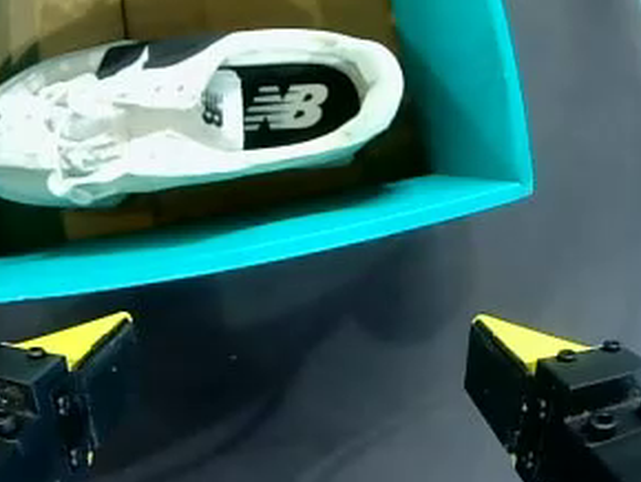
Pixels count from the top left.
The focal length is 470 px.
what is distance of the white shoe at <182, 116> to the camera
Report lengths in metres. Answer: 0.229
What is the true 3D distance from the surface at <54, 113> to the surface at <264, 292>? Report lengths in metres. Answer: 0.203
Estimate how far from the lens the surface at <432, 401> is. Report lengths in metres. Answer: 0.407
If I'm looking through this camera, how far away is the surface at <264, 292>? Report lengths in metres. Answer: 0.360
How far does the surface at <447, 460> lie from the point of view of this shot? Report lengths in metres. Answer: 0.426
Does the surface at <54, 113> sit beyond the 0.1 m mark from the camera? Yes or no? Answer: yes
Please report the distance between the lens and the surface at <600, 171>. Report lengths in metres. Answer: 0.399
